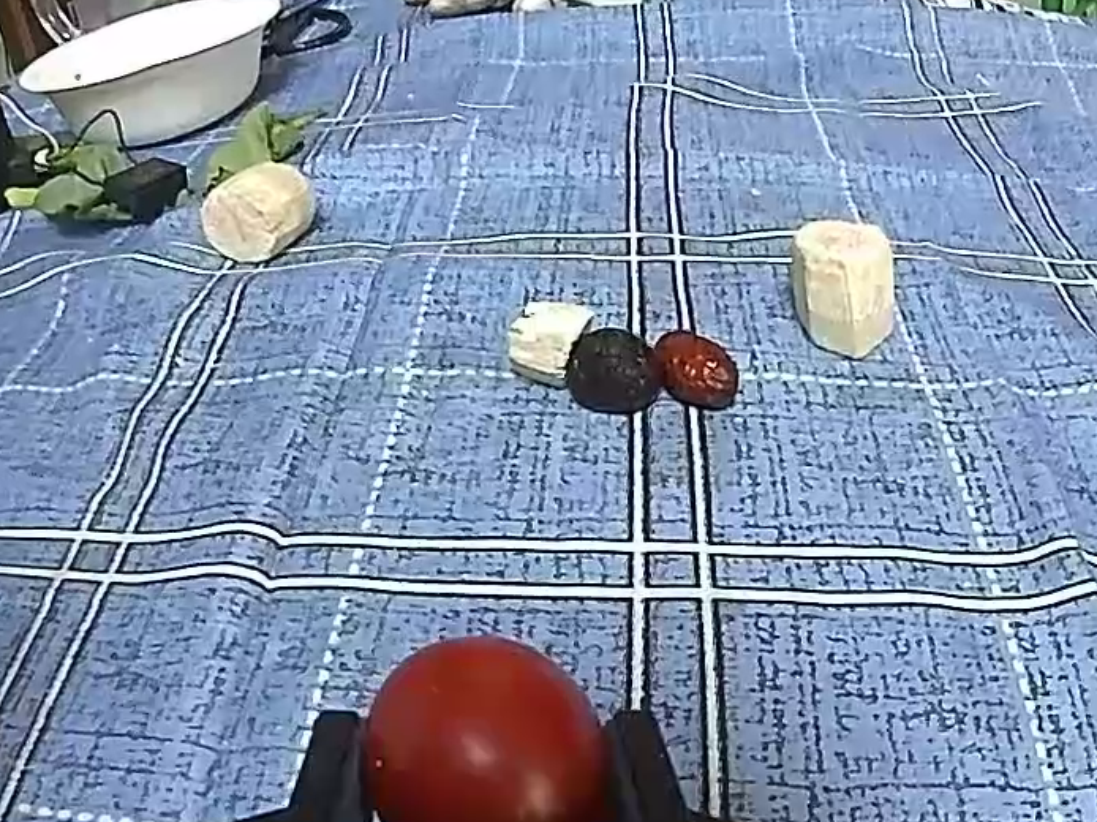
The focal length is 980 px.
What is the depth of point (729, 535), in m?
0.213
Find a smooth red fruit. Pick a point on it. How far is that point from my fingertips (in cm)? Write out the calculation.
Where the fingertips would meet: at (485, 766), depth ≈ 12.9 cm
Smooth red fruit: at (484, 770), depth ≈ 9.5 cm
Ahead = object depth - fingertip depth = 9.5 - 12.9 = -3.4 cm
Right of the fingertips ≈ 0.0 cm
Down from the fingertips ≈ -0.9 cm
Distance = √(ahead² + right² + down²) = √((-3.4)² + 0.0² + (-0.9)²) = 3.5 cm
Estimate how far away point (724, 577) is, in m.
0.204
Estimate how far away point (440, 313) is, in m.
0.288
